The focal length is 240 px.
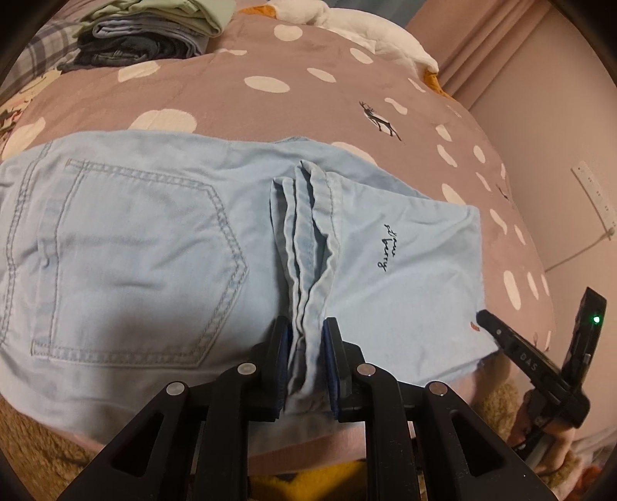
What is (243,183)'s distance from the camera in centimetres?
13.2

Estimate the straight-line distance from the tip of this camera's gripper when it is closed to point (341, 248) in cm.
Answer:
4.9

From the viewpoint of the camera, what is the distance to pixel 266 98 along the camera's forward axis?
0.232m

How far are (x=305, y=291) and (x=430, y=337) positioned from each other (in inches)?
3.85

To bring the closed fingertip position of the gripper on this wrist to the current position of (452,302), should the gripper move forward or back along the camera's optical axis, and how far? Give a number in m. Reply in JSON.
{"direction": "forward", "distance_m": 0.041}

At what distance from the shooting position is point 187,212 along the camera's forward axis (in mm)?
107

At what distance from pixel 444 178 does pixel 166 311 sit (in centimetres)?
40.9

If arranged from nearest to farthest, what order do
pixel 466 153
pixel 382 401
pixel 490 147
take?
pixel 382 401 < pixel 466 153 < pixel 490 147

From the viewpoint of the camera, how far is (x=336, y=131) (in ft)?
0.813

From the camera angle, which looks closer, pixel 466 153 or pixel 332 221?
pixel 332 221

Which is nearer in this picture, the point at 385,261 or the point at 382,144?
the point at 385,261

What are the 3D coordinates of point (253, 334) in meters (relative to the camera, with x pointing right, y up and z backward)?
(-0.025, -0.033, -0.106)

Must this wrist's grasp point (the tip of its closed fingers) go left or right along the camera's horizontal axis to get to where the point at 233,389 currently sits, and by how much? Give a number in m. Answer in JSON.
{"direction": "left", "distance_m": 0.023}

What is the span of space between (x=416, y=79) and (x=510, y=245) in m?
0.570

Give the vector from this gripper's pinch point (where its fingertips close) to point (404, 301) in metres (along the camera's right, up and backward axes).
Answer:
(0.066, 0.009, -0.020)

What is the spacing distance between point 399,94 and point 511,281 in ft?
1.654

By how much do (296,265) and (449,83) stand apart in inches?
66.38

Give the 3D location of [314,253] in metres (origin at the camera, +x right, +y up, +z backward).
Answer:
(0.004, 0.006, -0.132)

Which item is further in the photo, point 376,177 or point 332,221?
point 376,177

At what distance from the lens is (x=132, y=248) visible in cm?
8.9

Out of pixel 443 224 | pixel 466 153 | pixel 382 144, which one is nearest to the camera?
pixel 443 224

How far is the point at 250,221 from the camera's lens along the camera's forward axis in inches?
5.02

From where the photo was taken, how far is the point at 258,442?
0.269ft

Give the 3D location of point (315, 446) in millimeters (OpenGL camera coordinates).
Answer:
(4, -96, -98)

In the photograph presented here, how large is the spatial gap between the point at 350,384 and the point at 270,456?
6.5 centimetres

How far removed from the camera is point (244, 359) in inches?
3.93

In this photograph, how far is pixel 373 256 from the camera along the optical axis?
15.1cm
